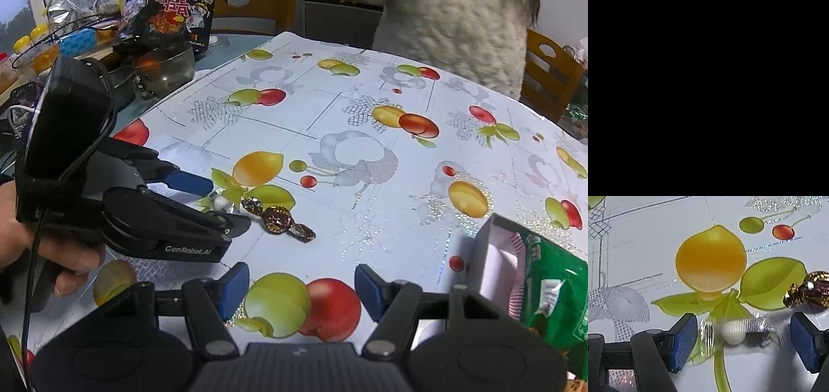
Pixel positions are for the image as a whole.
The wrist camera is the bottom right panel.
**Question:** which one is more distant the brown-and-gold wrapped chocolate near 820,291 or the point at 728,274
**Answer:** That would be the point at 728,274.

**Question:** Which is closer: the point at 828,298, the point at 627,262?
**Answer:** The point at 828,298 is in front.

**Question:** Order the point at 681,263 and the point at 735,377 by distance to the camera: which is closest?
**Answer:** The point at 735,377 is nearer.

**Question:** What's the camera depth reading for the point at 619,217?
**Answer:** Roughly 24.4 cm.

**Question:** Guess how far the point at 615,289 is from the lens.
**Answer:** Looks like 20.3 cm.

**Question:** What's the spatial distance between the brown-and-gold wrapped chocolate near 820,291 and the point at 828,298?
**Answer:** Close to 1.0 cm.

